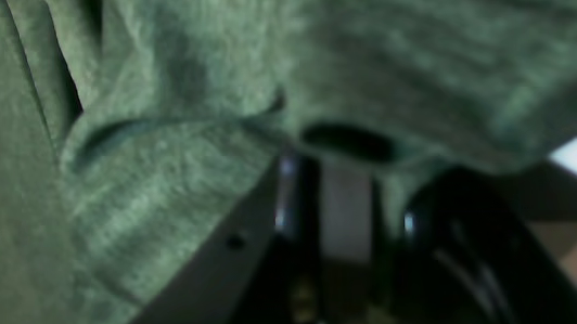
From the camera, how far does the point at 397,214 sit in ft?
0.302

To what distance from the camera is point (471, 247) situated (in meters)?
0.081

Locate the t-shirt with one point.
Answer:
[348,4]

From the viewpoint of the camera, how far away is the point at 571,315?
66mm

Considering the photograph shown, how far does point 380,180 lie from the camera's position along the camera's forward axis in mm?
93

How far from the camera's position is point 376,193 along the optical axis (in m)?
0.094

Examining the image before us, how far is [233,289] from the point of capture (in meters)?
0.076
